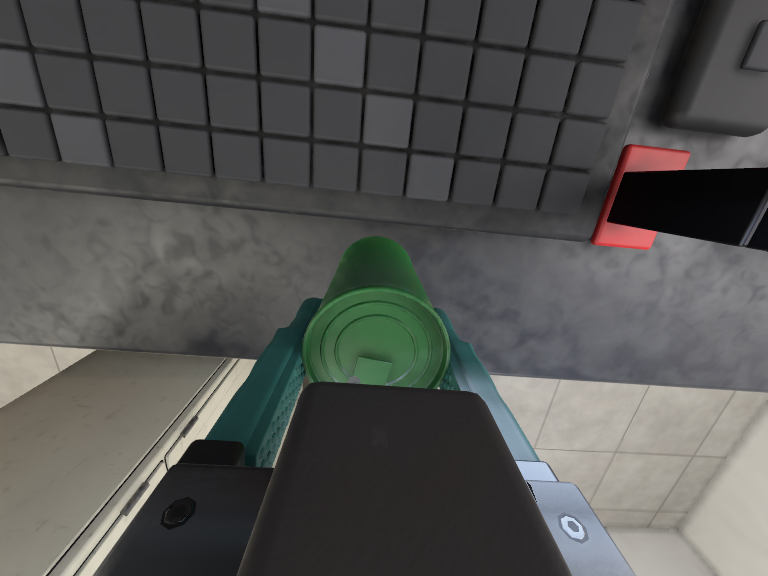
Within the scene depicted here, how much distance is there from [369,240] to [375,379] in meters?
0.112

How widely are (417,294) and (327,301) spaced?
0.035 metres

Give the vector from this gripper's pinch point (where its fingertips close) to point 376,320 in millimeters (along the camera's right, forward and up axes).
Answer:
(3, -57, 4)

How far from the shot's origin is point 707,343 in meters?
0.454

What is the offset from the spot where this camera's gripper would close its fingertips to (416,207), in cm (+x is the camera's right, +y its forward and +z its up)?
(4.4, 17.9, 11.3)

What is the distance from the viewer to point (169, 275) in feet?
1.278

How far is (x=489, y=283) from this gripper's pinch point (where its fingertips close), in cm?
28.6

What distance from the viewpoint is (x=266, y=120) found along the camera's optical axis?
30.3 cm

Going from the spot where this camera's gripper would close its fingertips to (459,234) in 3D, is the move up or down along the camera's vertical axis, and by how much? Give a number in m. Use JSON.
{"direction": "up", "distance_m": 0.087}

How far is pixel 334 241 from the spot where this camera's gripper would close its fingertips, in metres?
0.234

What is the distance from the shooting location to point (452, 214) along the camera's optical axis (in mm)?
351

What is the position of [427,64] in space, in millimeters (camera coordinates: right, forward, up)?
(44, 290, 224)

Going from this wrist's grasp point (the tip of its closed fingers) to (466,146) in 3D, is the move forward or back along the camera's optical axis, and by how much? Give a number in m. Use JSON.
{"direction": "forward", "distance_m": 0.150}

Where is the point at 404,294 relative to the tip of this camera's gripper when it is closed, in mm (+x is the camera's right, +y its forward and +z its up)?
(13, -65, 14)

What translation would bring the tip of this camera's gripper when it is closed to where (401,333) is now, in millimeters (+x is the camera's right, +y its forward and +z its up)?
(12, -55, -1)

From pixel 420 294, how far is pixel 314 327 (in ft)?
0.143

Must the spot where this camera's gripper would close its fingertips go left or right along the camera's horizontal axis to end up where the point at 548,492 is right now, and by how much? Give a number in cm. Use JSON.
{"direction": "right", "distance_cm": 3.8}

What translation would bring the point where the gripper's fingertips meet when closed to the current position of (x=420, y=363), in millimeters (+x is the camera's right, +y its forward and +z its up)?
(20, -50, -14)

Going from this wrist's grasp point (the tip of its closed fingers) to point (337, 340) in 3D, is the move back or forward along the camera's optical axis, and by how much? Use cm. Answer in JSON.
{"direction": "back", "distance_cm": 5.6}

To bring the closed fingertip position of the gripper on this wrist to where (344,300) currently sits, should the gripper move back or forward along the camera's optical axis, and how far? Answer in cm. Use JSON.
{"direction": "back", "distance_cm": 6.0}
